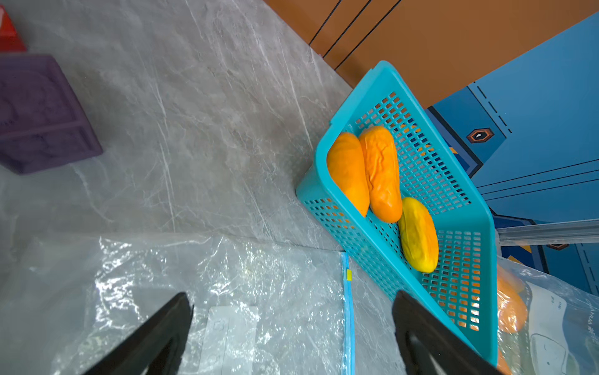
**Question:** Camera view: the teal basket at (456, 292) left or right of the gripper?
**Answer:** right

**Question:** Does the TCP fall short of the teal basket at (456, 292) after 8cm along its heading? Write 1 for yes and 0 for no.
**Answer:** 1

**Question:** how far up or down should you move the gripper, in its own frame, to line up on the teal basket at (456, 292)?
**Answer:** 21.2cm down

